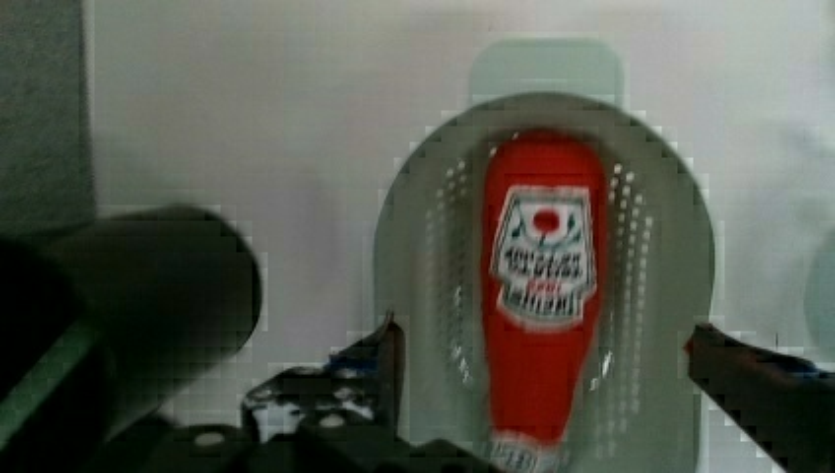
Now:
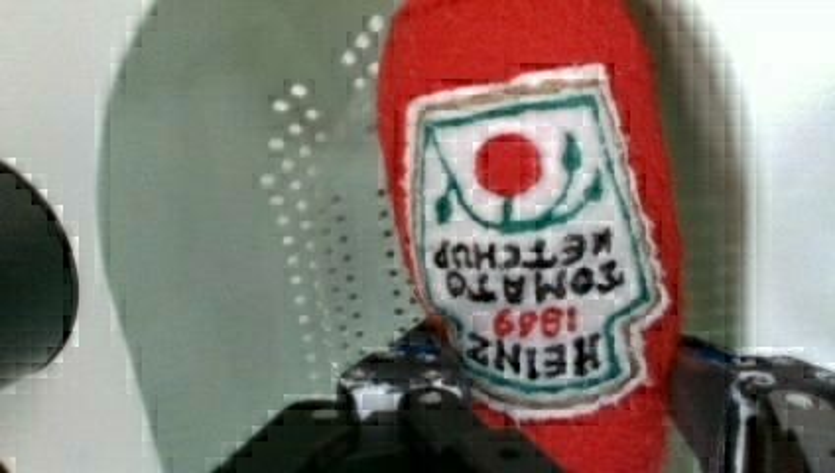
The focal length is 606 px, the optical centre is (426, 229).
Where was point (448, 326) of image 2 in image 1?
moved
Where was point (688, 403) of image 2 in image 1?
on the gripper
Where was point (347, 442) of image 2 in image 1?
on the gripper
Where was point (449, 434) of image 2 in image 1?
on the gripper
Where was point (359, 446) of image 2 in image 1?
on the gripper
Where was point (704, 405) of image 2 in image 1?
on the gripper
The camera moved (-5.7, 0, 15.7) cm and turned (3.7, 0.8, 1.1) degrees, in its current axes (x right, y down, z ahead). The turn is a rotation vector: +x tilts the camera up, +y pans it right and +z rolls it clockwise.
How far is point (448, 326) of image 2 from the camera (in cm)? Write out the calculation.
Same point in image 1: it moved, so can't triangulate
Estimated depth ≈ 14.7 cm
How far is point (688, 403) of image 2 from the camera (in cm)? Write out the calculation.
Same point in image 1: it moves with the camera, so can't triangulate
Estimated depth ≈ 14.0 cm
